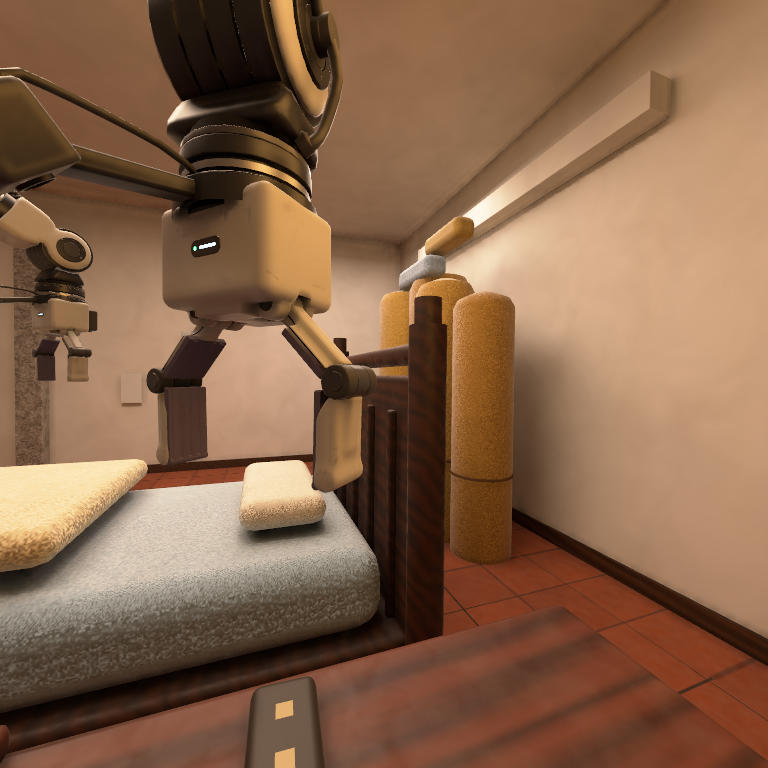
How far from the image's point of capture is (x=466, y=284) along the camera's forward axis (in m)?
2.24

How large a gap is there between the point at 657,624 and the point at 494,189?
9.534 feet

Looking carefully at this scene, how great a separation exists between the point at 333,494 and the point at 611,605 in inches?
54.56

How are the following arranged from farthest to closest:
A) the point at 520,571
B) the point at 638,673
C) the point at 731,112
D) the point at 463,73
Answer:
the point at 463,73, the point at 520,571, the point at 731,112, the point at 638,673

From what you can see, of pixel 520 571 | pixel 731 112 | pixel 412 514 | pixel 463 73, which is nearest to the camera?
pixel 412 514

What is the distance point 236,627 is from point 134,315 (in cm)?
384.7

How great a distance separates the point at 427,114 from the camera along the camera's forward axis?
2.35 m

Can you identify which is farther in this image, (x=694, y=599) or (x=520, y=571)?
(x=520, y=571)

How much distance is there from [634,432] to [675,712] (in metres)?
1.81

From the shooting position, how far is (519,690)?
0.29 m

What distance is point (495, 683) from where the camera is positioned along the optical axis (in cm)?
30.0

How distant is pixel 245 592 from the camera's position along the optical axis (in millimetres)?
847

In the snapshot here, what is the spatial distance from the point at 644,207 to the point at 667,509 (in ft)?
4.74

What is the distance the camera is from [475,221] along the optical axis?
9.218 ft

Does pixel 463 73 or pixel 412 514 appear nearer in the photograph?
pixel 412 514

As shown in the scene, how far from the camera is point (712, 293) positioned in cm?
145.9

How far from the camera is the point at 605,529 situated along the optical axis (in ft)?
6.25

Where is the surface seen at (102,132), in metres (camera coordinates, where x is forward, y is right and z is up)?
(2.549, -2.043, 1.826)

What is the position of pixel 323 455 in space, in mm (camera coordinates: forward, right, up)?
(150, -26, -31)

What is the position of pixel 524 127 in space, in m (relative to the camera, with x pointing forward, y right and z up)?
(2.459, 0.984, 1.796)

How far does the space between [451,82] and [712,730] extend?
2752 millimetres

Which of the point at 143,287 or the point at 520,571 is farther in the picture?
the point at 143,287

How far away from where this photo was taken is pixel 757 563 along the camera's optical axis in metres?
1.33
